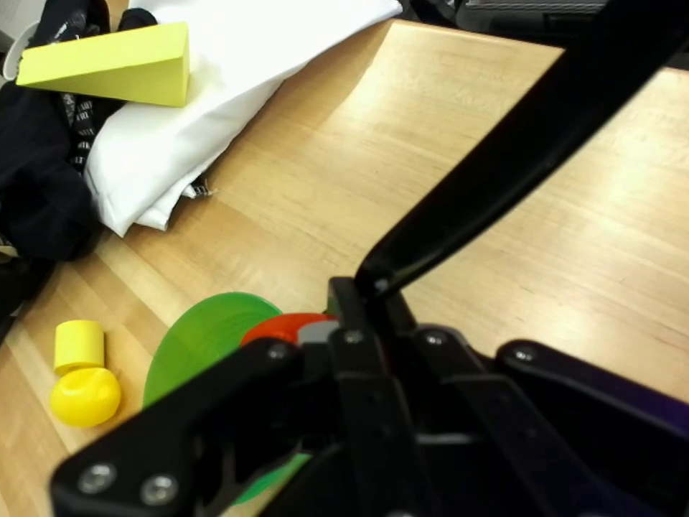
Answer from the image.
[request] Measure the straight-line distance from the yellow cylinder at (80,347) to the black spoon at (456,191). No need to be exact.
[reply] 366 mm
[request] How broad is the yellow cylinder at (80,347)? No need to be exact.
[reply] 38 mm
[request] Can you see whether the yellow ball at (86,397) or the black spoon at (456,191) is farther from the camera?
[reply] The yellow ball
